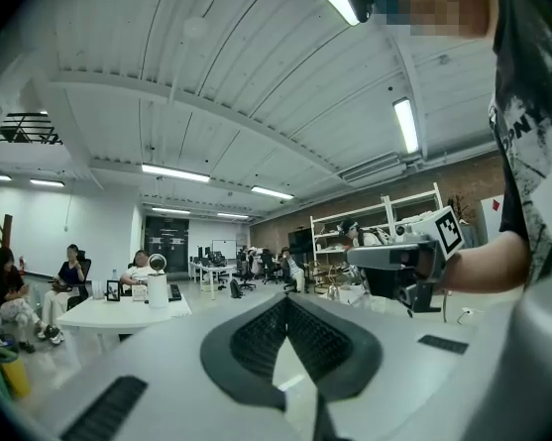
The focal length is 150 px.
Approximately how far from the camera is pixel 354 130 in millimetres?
2040

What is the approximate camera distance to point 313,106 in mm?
1669

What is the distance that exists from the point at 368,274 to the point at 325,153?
2.966 metres

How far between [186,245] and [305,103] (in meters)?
6.372

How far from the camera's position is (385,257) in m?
0.168

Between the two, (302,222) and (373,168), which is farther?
(302,222)

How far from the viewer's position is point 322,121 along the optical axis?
1.919m

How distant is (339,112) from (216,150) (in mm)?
2108

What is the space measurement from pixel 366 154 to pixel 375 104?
1282mm

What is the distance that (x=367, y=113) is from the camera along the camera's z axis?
65.67 inches

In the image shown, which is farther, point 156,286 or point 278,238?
point 278,238

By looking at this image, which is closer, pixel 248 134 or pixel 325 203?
pixel 248 134

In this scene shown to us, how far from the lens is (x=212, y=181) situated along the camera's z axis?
3478 millimetres

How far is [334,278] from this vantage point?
3108mm

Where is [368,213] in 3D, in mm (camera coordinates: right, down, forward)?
(2232, -172, 3244)

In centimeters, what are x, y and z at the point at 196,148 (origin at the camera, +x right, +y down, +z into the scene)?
(-141.0, -127.2, 234.9)

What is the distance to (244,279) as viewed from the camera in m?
4.318

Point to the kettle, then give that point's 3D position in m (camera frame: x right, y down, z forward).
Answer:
[157, 288], at (-0.796, 0.450, 0.807)
